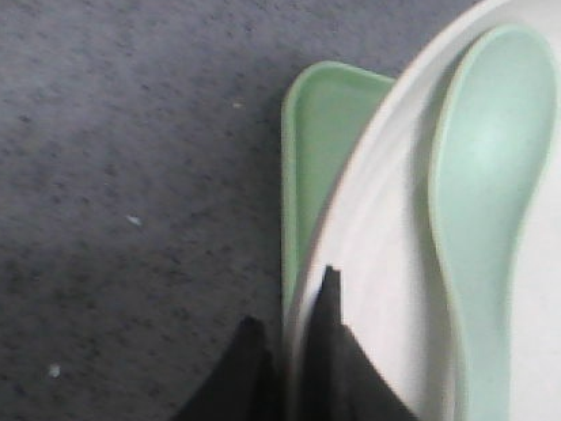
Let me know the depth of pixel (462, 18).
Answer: About 0.150 m.
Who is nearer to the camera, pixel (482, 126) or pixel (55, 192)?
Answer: Pixel (482, 126).
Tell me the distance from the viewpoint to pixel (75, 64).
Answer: About 0.268 m.
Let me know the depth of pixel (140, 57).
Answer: About 0.286 m.
